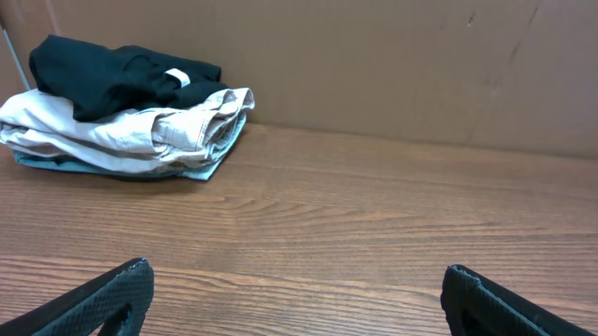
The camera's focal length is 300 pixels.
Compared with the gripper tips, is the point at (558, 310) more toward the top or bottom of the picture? bottom
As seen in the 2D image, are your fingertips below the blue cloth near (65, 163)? yes
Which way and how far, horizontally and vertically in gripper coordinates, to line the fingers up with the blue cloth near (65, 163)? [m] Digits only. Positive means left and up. (0.303, -0.093)
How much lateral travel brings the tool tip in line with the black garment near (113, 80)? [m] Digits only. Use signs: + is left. 0.212
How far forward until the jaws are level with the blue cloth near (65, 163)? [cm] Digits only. 28.0
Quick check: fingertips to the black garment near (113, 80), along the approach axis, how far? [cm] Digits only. 28.0
